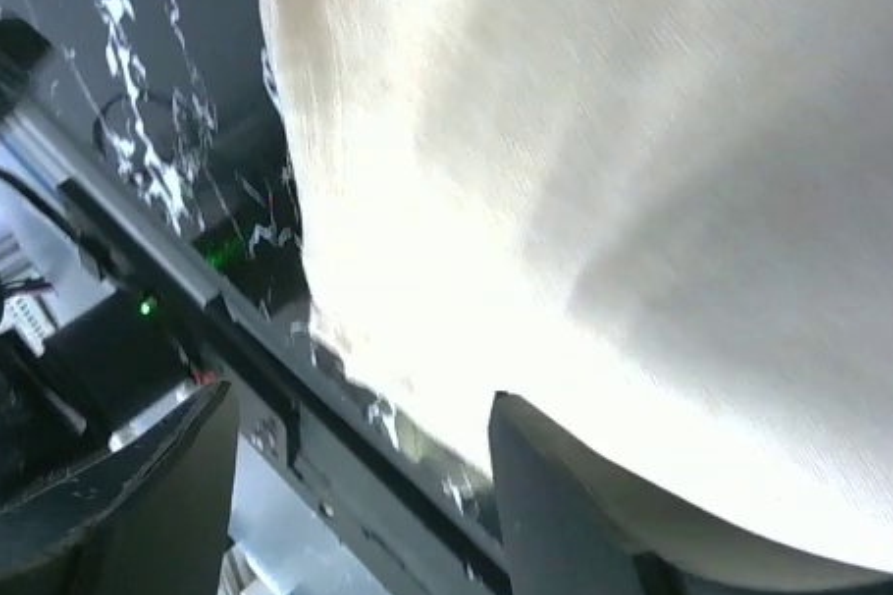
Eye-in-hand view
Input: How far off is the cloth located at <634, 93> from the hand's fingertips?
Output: roughly 0.074 m
